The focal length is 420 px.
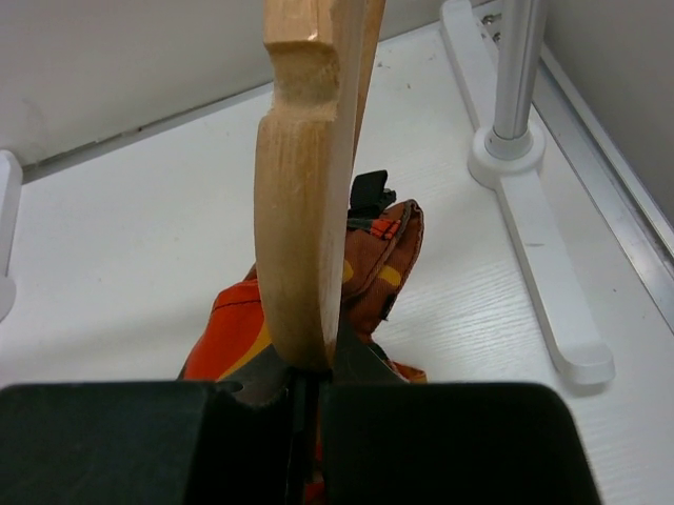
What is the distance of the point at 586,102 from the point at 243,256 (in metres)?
0.341

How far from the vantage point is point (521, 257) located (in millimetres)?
307

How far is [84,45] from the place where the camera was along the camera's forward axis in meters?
0.405

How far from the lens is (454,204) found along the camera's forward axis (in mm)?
346

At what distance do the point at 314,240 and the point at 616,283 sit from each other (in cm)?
30.2

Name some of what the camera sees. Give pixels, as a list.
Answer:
- hanger (304, 211)

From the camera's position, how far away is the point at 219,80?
47.1 cm

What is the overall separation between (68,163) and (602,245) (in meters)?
0.561

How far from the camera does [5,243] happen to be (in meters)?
0.444

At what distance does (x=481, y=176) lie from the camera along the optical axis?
1.115 feet

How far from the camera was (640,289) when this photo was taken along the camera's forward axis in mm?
288

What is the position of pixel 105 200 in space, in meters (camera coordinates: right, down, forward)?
(-0.250, -0.059, 0.443)

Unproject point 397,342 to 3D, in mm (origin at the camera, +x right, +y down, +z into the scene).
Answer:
(43, 65, 311)

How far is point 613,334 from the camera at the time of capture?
0.918ft

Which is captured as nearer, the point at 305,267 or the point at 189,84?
the point at 305,267

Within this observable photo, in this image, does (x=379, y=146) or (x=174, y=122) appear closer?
(x=379, y=146)

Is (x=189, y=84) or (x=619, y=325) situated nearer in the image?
(x=619, y=325)

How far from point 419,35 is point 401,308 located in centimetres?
30.0
